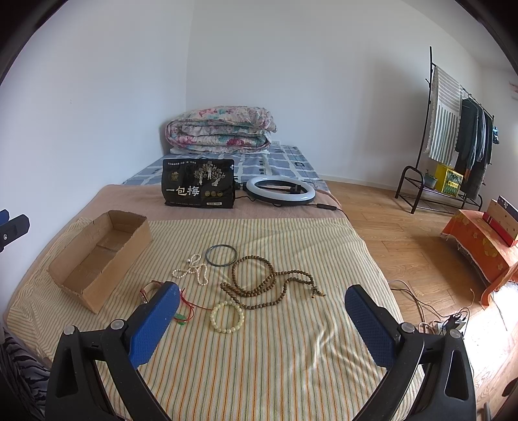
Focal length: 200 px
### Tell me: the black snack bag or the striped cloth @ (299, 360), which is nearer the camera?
The striped cloth

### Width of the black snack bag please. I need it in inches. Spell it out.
Six inches

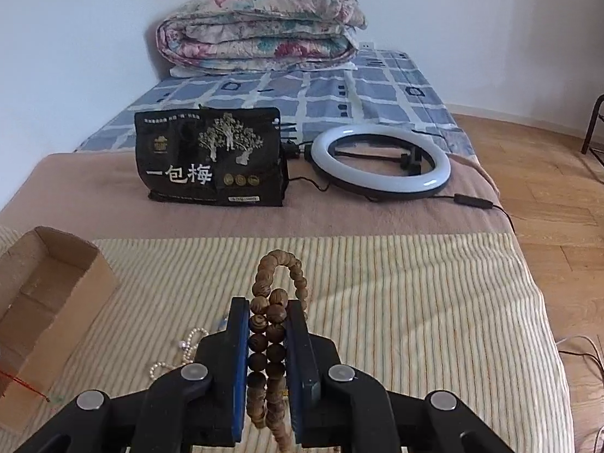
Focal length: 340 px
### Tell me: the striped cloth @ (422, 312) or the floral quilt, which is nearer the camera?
The striped cloth

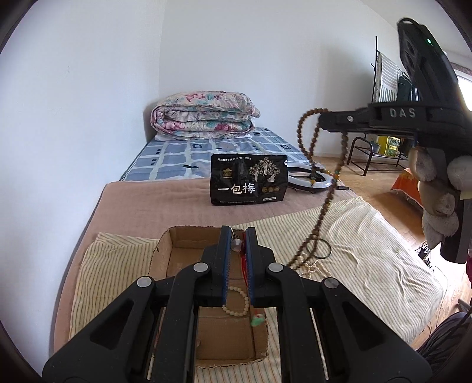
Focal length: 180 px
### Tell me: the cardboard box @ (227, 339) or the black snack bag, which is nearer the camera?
The cardboard box

